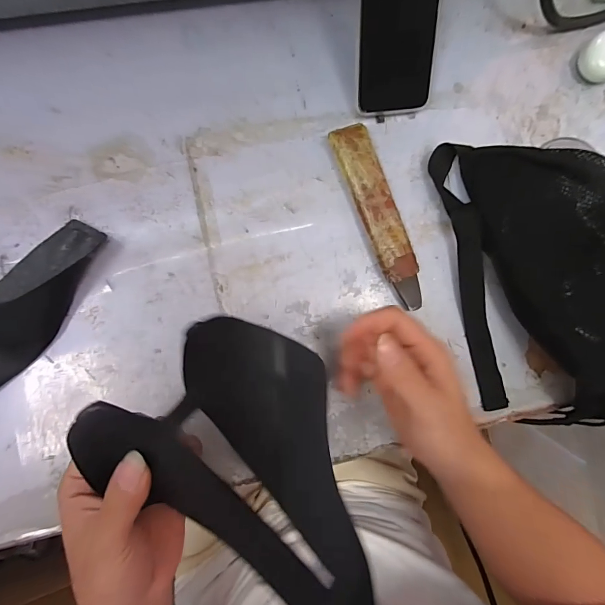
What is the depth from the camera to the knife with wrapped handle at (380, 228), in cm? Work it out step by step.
Edge pixels: (344, 126), (419, 308)
Physical size parallel to the image plane ≈ 19.3 cm
Size in the image = √((419 − 344)² + (308 − 126)²) = 197 px
Focal length ≈ 370 px
Distance = focal length × physical size ÷ size in the image = 370 × 19.3 ÷ 197 = 36.2 cm
